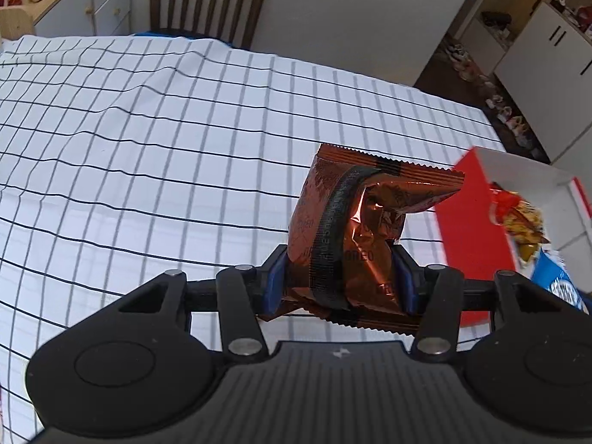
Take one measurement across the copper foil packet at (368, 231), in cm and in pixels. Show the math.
Actual size ~ 7.1 cm
Endpoints: (347, 324), (386, 159)
Apparent size = sqrt((386 - 347)**2 + (324 - 159)**2) = 170 px
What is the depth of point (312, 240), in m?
0.12
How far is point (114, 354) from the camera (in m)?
0.05
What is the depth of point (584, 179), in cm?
159.5
